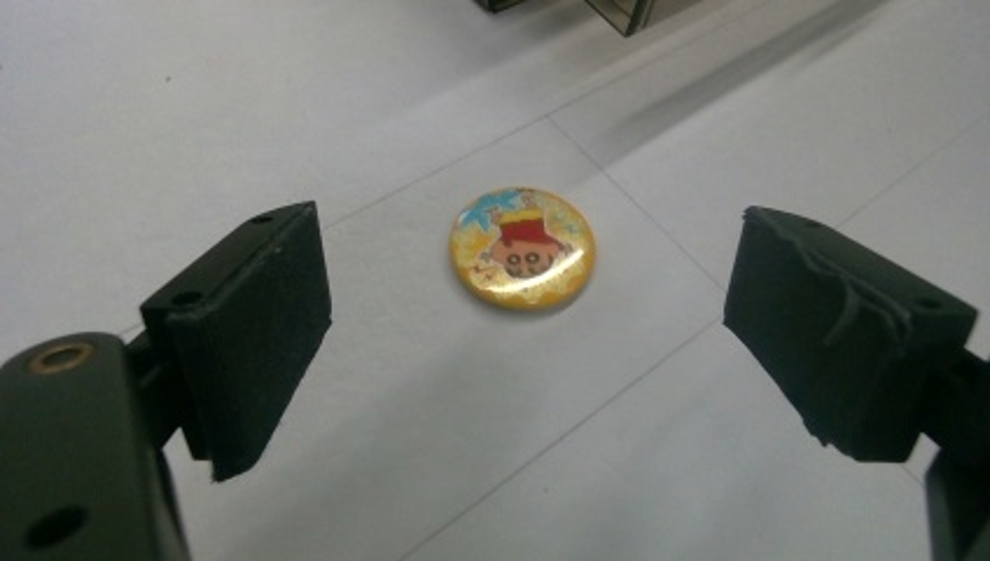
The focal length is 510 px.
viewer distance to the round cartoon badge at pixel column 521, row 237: 15.2 centimetres.
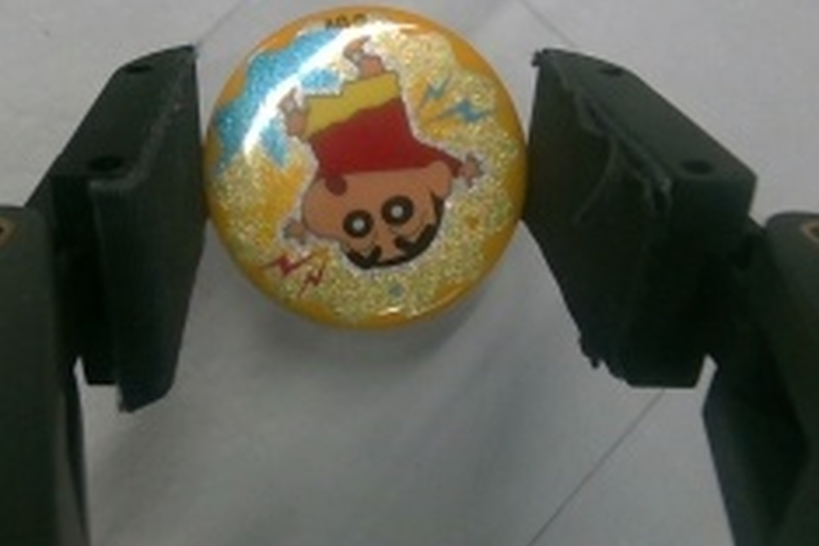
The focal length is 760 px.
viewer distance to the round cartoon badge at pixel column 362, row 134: 9.4 centimetres.
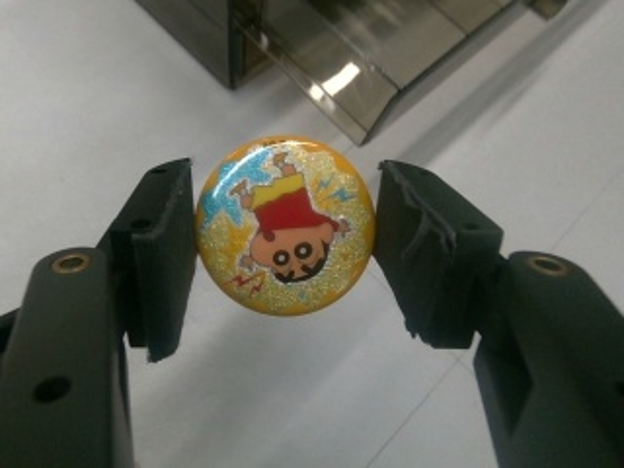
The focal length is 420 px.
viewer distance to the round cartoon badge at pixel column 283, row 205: 9.4 centimetres.
